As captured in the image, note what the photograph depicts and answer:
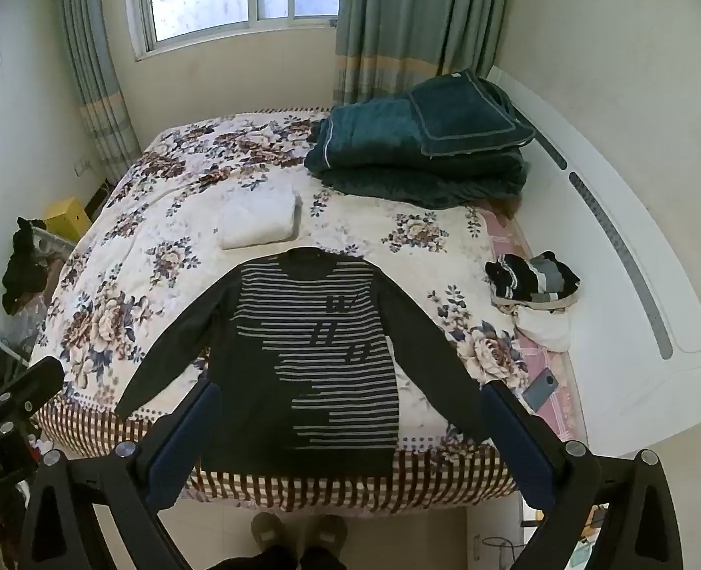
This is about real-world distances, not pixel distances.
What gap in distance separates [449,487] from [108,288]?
1132 mm

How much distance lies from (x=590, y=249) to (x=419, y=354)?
617 millimetres

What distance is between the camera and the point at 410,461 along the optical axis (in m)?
0.588

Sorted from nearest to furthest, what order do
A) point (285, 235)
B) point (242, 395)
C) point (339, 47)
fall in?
point (242, 395) → point (285, 235) → point (339, 47)

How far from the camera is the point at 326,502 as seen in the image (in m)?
0.549

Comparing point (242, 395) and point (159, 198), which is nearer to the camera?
point (242, 395)

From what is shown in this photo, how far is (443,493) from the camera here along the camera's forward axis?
55.8cm

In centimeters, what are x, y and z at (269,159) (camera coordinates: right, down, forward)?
(-33.4, -52.1, 117.5)

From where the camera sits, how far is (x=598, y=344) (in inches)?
25.40

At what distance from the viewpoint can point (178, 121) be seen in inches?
63.13

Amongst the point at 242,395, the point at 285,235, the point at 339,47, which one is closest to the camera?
the point at 242,395

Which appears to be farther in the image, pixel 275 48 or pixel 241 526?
pixel 275 48

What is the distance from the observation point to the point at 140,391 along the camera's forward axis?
0.612 metres

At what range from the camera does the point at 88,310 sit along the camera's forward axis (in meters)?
0.733

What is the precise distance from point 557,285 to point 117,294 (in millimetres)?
1346

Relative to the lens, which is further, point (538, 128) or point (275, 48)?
point (275, 48)

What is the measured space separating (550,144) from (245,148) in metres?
1.257

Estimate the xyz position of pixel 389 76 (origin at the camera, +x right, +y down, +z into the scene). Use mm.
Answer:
(213, -1159, 1423)

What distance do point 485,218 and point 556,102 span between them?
574 millimetres

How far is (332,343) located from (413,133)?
0.717m

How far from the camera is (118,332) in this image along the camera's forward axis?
27.73 inches

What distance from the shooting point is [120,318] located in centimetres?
73.2

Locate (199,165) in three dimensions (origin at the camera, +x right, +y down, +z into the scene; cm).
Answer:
(-65.4, -52.2, 115.7)
